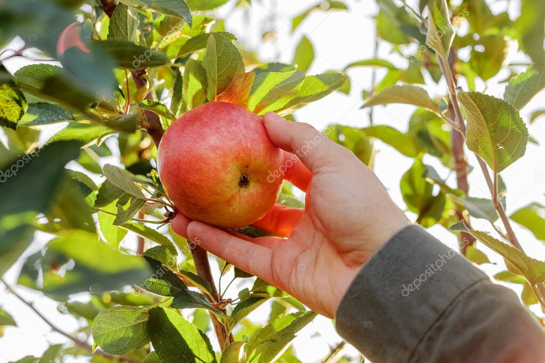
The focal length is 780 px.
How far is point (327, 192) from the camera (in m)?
0.477
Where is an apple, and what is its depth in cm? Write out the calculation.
Pixel: (220, 165)
Edge pixels: (182, 116), (260, 217)
Size in pixels = √((260 - 182)² + (217 - 116)²) = 128 px
Actual size ≈ 7.8 cm
Depth = focal length × actual size / size in pixels = 780 × 7.8 / 128 = 47.5 cm
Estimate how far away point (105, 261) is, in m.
0.292
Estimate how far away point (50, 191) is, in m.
0.290
